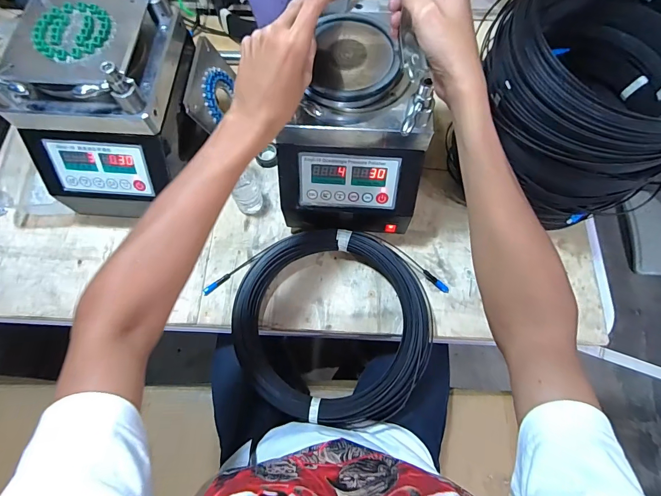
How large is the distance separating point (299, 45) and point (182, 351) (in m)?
1.291

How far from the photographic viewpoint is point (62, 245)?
68.2 cm

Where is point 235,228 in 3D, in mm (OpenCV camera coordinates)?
(-185, -37, 690)

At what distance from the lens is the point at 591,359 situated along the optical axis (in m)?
1.328

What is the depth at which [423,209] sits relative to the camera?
2.272 feet

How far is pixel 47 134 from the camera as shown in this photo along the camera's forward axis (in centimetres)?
53.4

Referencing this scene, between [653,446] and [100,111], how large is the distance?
1880mm

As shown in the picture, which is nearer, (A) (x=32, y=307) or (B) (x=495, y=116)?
(B) (x=495, y=116)

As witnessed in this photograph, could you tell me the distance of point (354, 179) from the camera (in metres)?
0.548

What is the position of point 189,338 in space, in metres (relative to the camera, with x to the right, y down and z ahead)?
(-0.547, 0.351, 1.380)

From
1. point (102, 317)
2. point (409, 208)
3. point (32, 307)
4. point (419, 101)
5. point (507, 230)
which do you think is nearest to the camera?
point (102, 317)

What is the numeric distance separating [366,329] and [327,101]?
0.376 metres

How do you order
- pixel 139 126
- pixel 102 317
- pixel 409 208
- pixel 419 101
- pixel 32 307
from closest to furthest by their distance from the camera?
pixel 102 317 < pixel 419 101 < pixel 139 126 < pixel 409 208 < pixel 32 307

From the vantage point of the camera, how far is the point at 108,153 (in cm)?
55.2

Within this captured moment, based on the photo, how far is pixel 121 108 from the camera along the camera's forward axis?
1.605 feet

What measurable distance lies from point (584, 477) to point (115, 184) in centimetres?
67.6

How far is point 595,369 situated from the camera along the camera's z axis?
1.334m

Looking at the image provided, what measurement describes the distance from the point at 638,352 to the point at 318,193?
1558mm

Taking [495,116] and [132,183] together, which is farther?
[132,183]

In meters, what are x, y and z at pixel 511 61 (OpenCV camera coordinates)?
(0.241, -0.248, 0.474)

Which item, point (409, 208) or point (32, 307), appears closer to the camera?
point (409, 208)

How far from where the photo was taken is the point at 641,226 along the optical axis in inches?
57.17

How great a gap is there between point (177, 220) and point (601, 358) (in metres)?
1.562
